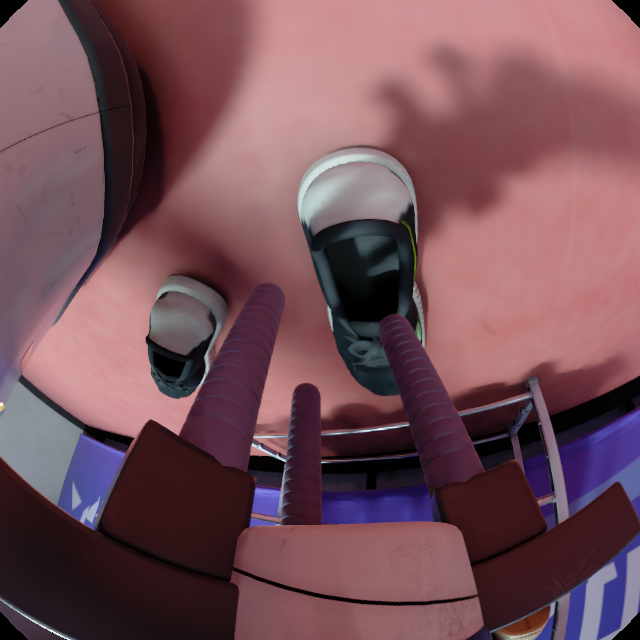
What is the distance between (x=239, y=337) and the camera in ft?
0.251

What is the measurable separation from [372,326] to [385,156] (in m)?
0.127

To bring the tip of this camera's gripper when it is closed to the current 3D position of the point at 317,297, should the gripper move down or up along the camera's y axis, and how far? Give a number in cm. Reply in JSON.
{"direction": "up", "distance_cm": 3.5}

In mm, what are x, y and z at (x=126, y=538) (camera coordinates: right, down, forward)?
(-27, 30, 20)

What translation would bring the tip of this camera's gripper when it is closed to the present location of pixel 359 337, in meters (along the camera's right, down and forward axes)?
(0.030, 0.005, 0.070)

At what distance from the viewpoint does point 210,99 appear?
14.3 cm

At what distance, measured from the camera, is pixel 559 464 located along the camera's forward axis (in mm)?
248

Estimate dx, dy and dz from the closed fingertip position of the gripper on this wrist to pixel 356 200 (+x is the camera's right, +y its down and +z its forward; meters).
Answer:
(0.019, -0.077, -0.005)

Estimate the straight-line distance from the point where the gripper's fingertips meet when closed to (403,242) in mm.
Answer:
72

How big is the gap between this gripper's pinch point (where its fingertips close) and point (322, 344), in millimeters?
210

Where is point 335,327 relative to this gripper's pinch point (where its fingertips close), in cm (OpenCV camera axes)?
(1.2, -0.3, 9.5)

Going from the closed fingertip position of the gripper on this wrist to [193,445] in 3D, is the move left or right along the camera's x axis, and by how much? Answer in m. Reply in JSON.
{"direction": "left", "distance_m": 0.025}

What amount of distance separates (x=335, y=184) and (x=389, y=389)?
0.257m

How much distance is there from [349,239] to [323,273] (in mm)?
53

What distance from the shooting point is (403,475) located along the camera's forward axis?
81.4cm

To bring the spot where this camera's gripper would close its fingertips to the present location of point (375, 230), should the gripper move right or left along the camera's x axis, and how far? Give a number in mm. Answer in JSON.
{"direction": "right", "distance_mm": 26}

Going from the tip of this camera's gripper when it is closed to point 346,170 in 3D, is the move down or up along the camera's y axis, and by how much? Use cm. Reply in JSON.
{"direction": "up", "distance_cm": 10.6}

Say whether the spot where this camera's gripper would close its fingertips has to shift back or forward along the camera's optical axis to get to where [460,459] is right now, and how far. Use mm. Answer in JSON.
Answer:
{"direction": "back", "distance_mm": 86}

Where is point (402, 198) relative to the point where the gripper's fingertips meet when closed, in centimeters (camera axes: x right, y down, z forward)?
(4.8, -8.4, 0.1)

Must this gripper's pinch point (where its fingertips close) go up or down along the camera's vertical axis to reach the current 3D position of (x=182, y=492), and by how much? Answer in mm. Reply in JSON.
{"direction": "down", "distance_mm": 18}
